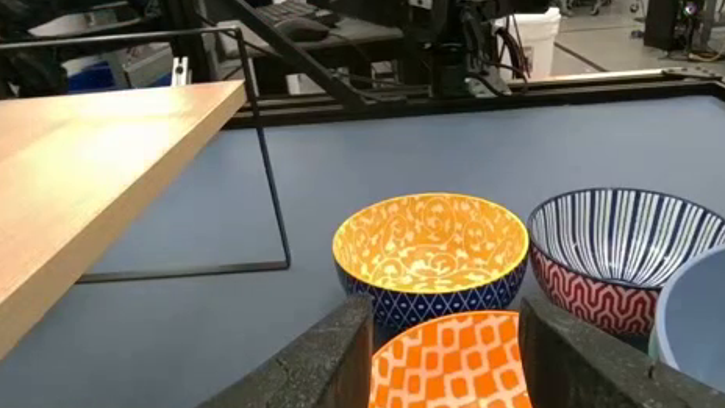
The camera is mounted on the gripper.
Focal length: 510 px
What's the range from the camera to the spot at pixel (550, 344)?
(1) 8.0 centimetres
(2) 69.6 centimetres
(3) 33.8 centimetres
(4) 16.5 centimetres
(1) 8.0 centimetres

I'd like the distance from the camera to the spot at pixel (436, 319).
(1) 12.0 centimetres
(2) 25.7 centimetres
(2) 25.7 centimetres

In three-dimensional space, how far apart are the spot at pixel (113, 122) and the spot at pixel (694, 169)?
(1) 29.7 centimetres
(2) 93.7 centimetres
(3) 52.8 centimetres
(3) 52.8 centimetres

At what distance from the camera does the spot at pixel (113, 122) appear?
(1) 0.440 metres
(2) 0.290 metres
(2) 0.290 metres

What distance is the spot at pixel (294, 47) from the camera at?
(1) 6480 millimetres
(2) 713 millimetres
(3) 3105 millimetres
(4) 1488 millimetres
(2) 713 millimetres

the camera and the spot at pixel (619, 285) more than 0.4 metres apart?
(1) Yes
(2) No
(2) No

